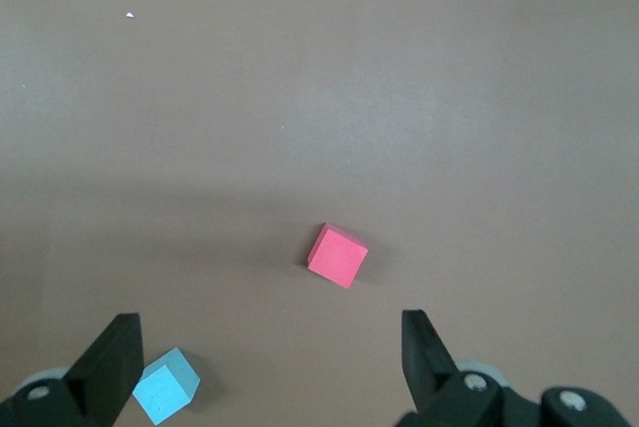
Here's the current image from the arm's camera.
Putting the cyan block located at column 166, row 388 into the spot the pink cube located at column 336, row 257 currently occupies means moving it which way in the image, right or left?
Right.
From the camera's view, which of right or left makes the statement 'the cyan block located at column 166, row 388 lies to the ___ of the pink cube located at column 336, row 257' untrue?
Right.
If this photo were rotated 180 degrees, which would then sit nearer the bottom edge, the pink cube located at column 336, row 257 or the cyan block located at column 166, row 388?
The pink cube.
